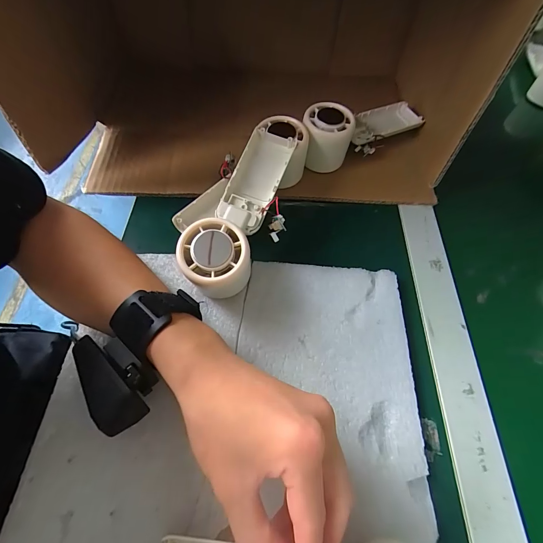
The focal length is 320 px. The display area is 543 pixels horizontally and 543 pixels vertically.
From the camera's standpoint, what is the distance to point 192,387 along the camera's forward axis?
180 millimetres

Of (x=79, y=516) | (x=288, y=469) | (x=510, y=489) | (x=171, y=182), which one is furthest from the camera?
(x=171, y=182)

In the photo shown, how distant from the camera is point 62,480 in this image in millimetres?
210

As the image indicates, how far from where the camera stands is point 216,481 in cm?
16.5

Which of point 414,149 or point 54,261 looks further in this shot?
point 414,149

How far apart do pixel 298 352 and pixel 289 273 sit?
76 millimetres

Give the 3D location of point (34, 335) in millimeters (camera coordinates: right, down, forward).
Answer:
(-318, 86, 423)

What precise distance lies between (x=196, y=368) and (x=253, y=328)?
0.295 ft

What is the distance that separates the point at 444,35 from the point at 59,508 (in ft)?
2.099

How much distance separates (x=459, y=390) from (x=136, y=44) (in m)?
0.601

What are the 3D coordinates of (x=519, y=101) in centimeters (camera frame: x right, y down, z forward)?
(42.0, -28.7, 53.5)

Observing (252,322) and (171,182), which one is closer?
(252,322)

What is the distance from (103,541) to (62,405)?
3.69 inches

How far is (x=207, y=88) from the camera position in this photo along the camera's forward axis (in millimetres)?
532

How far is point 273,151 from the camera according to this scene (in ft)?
1.005

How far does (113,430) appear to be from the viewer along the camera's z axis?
0.202 metres

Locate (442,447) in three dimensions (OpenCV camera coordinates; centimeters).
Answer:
(13.2, 13.7, 24.5)

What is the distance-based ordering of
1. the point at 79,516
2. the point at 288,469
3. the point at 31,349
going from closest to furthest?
the point at 288,469
the point at 79,516
the point at 31,349

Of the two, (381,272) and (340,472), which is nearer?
(340,472)

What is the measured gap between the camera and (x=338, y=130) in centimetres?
33.3

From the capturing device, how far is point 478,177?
580 mm

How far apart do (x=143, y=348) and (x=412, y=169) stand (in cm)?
35.4

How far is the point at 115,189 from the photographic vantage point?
34.7 cm
